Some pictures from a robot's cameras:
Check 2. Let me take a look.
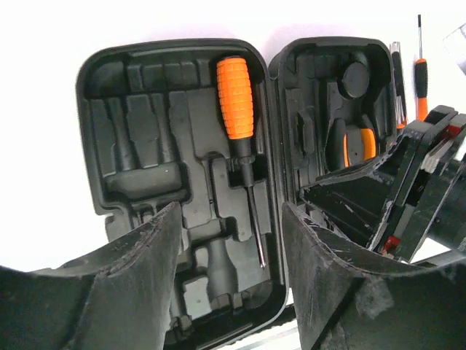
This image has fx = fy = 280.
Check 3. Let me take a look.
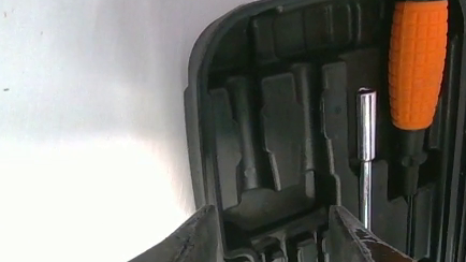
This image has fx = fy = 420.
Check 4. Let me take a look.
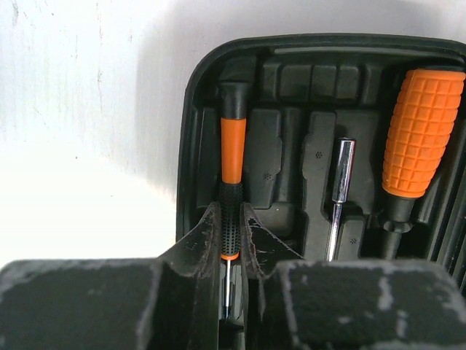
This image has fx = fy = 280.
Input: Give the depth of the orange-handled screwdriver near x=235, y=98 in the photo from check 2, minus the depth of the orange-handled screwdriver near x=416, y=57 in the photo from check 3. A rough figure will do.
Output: 4 cm
